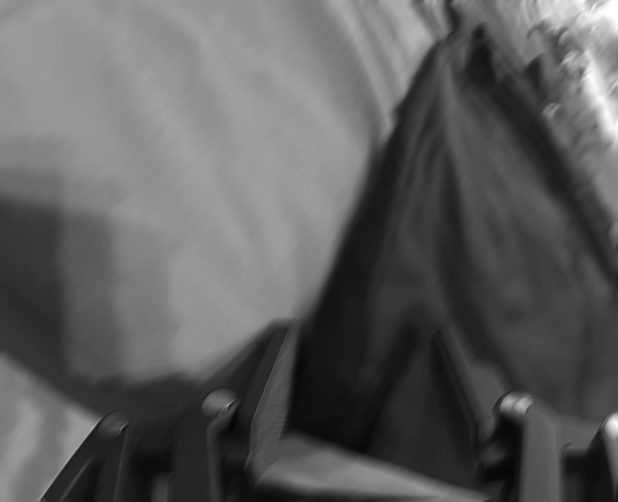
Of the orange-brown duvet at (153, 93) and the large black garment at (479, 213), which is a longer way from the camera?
The large black garment
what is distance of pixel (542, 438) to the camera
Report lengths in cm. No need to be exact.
Approximately 6 centimetres
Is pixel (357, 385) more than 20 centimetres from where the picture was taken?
No
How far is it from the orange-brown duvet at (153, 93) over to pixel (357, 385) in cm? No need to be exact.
Approximately 12 centimetres
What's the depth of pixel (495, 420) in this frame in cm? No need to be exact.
Approximately 7 centimetres
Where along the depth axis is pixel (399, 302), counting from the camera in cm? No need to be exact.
Approximately 13 centimetres
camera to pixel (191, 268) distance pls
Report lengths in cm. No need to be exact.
Approximately 11 centimetres
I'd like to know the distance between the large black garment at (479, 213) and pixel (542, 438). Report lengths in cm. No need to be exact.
Approximately 16 centimetres
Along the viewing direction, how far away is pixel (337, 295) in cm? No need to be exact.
Approximately 13 centimetres
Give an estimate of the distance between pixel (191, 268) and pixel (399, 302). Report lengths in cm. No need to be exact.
Approximately 8 centimetres
